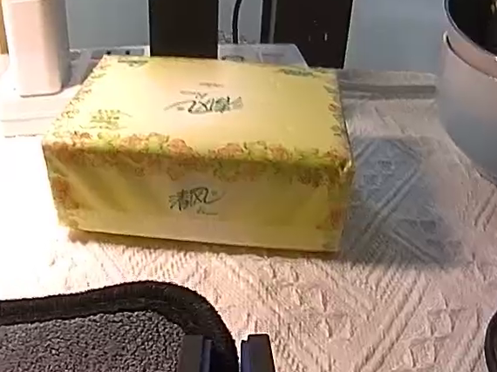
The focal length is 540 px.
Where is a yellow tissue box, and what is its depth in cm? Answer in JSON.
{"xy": [212, 152], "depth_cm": 19.8}
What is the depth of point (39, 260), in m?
0.217
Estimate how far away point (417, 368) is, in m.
0.178
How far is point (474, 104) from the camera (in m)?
0.241
